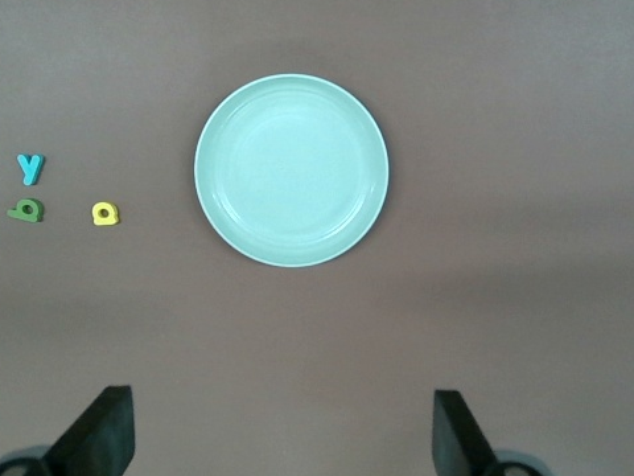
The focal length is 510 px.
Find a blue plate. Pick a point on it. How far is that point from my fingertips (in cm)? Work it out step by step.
Where the fingertips would meet: at (288, 401), depth ≈ 16.4 cm
Blue plate: at (289, 154), depth ≈ 53.9 cm
Forward = object depth − fingertip depth = 53.9 − 16.4 = 37.5 cm
Right of the fingertips ≈ -2.3 cm
Down from the fingertips ≈ -12.4 cm
Total distance = √(forward² + right² + down²) = √(37.5² + (-2.3)² + (-12.4)²) = 39.6 cm
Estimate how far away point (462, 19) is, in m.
0.516
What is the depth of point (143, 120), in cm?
53.5
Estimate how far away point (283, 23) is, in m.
0.516
